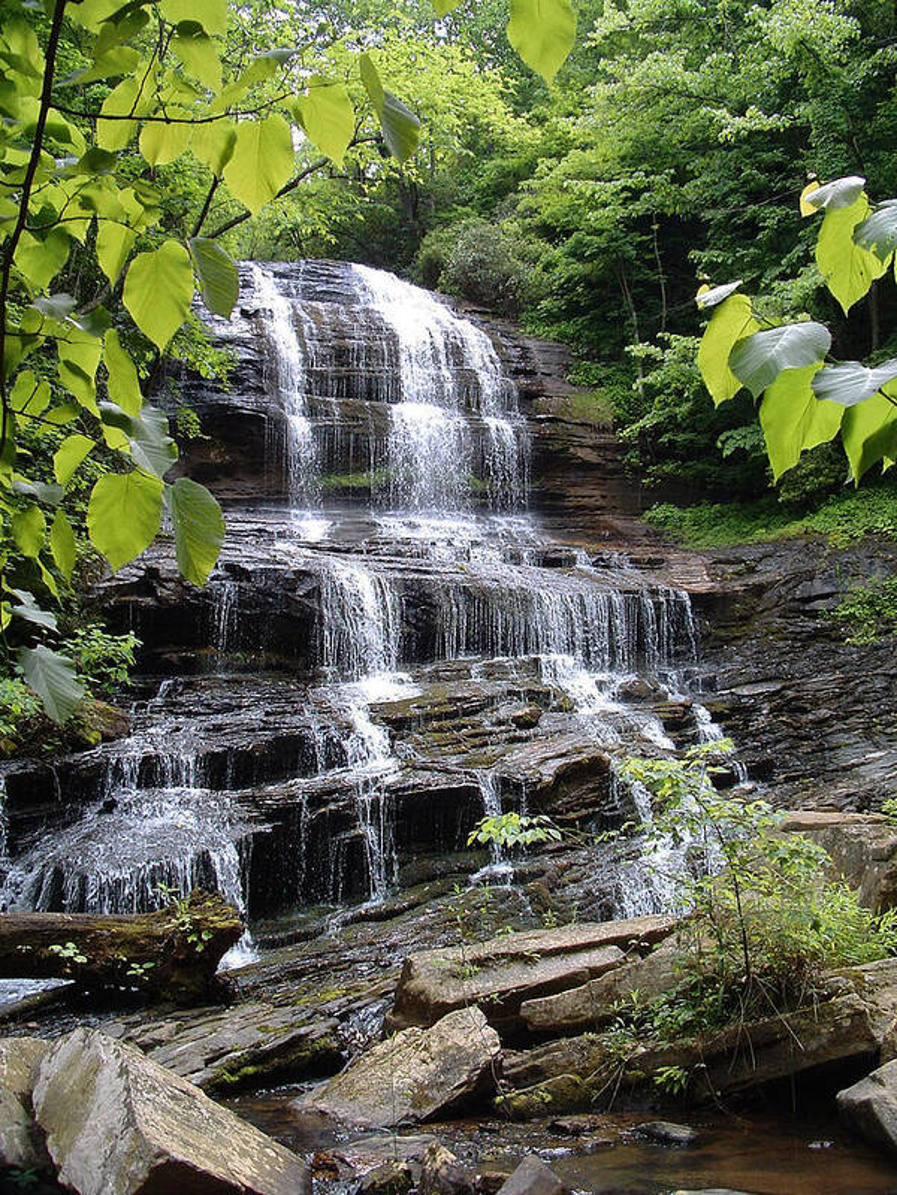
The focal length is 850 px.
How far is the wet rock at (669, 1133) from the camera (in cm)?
359.2
